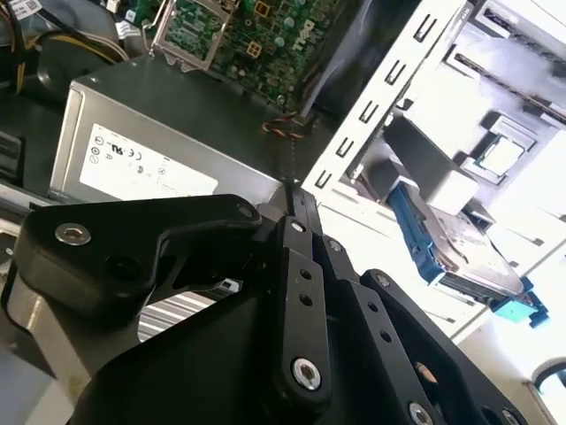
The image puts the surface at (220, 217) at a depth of 0.10m.
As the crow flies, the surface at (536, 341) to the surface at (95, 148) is 2.24m.
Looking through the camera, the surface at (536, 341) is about 1.79m away.
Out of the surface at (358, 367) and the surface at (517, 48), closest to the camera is the surface at (358, 367).
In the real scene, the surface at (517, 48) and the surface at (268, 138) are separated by 0.24m, point to point.
